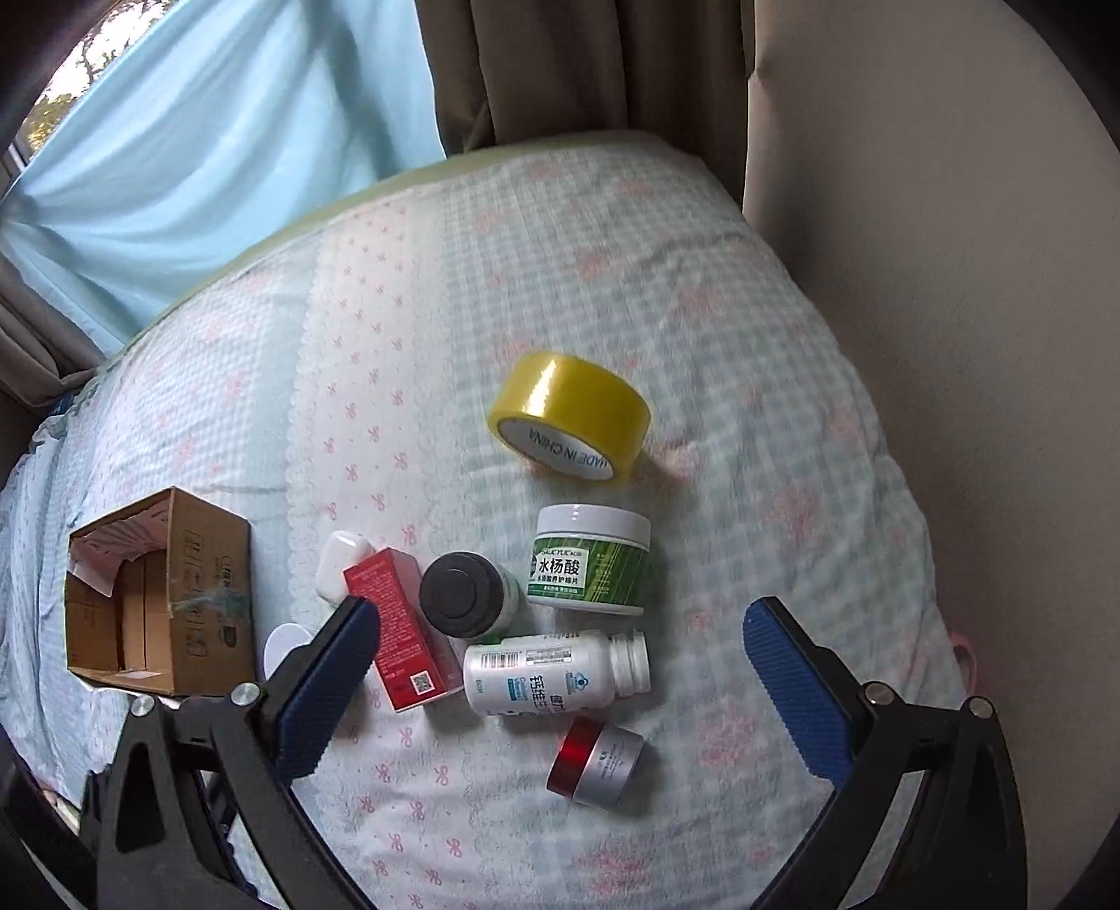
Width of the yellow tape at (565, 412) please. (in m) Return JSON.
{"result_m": 0.085}
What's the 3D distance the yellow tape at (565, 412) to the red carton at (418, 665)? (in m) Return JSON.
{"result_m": 0.175}
